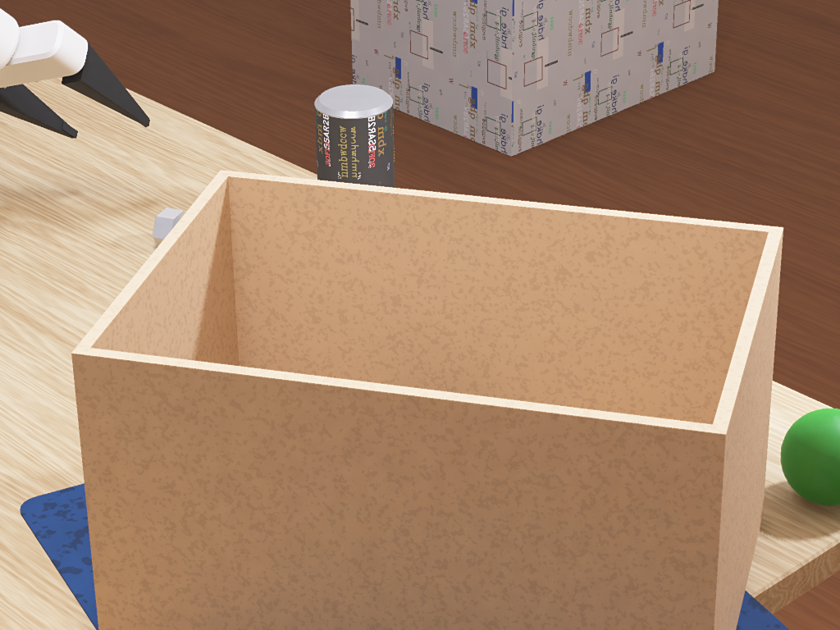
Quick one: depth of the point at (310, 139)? About 378 cm
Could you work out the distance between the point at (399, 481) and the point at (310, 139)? About 253 cm
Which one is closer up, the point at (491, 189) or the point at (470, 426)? The point at (470, 426)
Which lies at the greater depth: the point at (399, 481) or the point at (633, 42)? The point at (633, 42)
